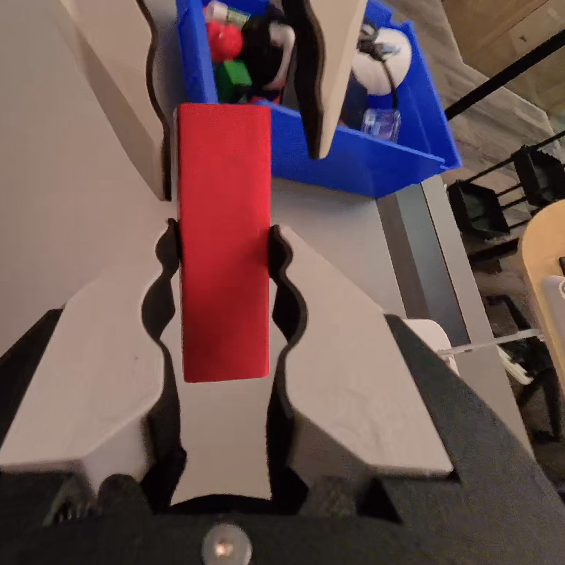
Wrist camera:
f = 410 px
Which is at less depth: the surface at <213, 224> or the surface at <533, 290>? the surface at <213, 224>
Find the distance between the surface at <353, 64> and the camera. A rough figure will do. 18in
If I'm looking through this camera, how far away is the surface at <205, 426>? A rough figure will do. 12in
